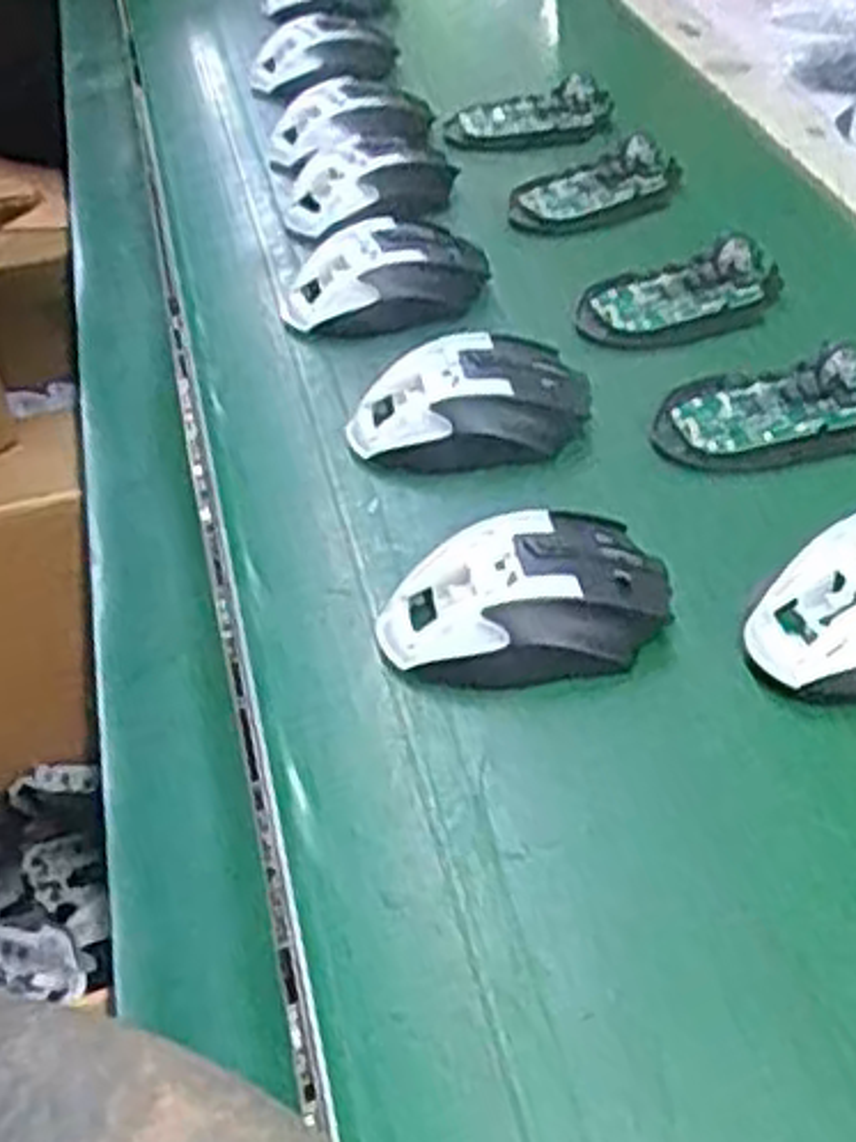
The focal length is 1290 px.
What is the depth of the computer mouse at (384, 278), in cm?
72.1
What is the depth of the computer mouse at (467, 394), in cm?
62.3
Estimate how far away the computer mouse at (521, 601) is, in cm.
52.0
